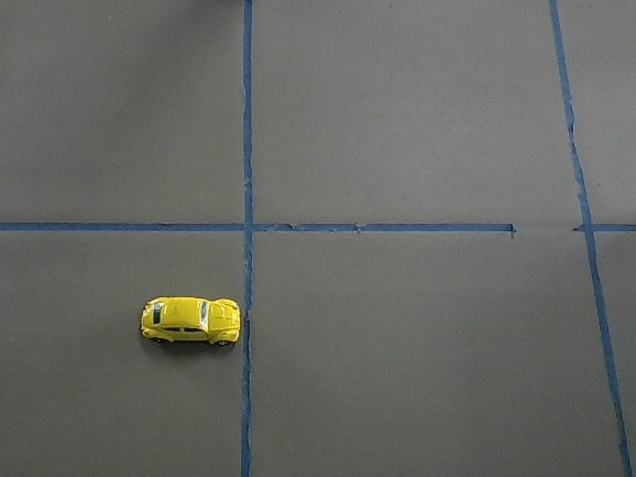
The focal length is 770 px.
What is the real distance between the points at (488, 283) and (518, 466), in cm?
20.9
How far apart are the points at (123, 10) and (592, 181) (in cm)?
63.4
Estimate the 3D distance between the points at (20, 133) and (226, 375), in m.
0.400
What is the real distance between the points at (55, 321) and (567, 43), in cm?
73.2
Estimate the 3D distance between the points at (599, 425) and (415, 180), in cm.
34.8
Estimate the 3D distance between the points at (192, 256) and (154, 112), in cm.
19.9
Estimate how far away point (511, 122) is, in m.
0.953
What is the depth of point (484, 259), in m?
0.890
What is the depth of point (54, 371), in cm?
83.6
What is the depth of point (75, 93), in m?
0.966
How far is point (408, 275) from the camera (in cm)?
88.2
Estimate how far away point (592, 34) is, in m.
0.999
